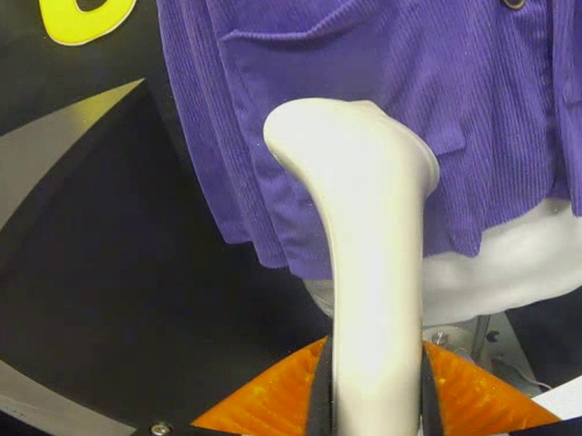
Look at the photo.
- Report the depth value at pixel (387,384).
(1) 46 mm
(2) 166 mm
(3) 70 mm
(4) 108 mm
- 4
- Which of these is closer to the viewer: the white garment steamer located at (367,249) or the white mannequin torso located at (536,255)?
(1) the white garment steamer
(2) the white mannequin torso
- 1
- What distance is pixel (386,322) from the camera at?
(1) 119 mm
(2) 274 mm
(3) 181 mm
- 1
- camera distance: pixel (201,57) less than pixel (340,418)?
(1) No
(2) Yes
- 1
- If you stretched a string from the white garment steamer located at (367,249) straight to the white mannequin torso located at (536,255), how long would it be?
(1) 156 mm
(2) 377 mm
(3) 242 mm
(4) 585 mm
- 3
- Any idea how far pixel (387,384) is from pixel (340,418)?
- 20 mm.
- Is pixel (121,191) set back farther from the camera than pixel (416,373)?
(1) Yes
(2) No
- 1
